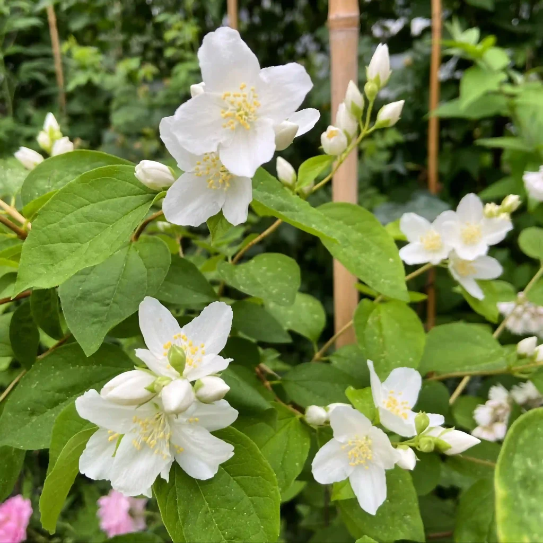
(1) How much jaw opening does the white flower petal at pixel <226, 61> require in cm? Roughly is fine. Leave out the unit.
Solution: 2
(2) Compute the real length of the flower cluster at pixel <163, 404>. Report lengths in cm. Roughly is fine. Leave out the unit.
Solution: 6
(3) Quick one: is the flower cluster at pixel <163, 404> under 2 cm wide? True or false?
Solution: false
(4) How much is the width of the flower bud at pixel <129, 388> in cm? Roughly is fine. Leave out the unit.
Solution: 1
